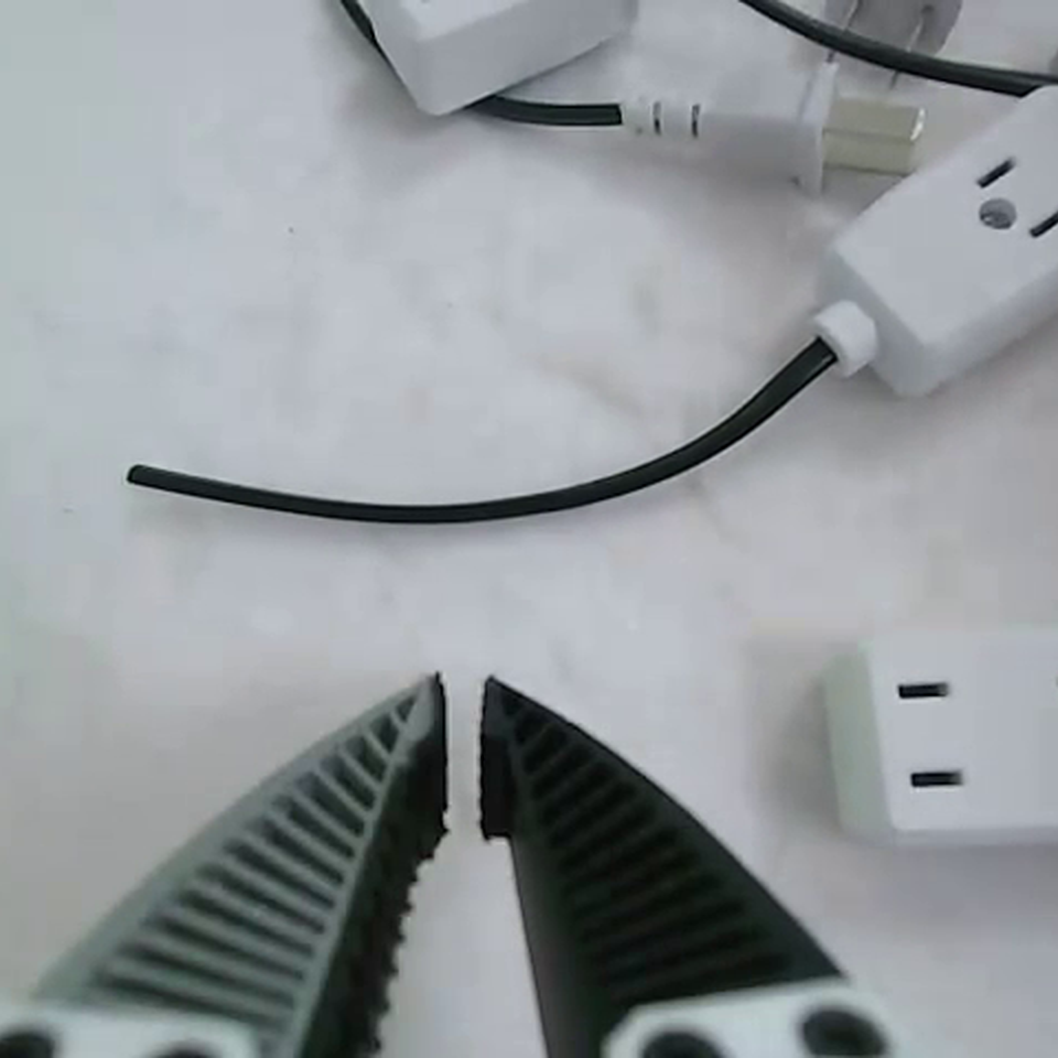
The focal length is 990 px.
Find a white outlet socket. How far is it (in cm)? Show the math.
Location: (1012, 735)
Edge pixels: (1013, 629), (1021, 843)
Size in the image = sqrt((1021 - 1013)^2 + (843 - 629)^2) = 214 px
True size: about 2.9 cm
Depth = focal length * true size / size in the image = 990 * 2.9 / 214 = 13.4 cm
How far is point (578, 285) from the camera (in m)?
0.183
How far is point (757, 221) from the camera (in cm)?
18.0
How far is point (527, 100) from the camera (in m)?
0.196
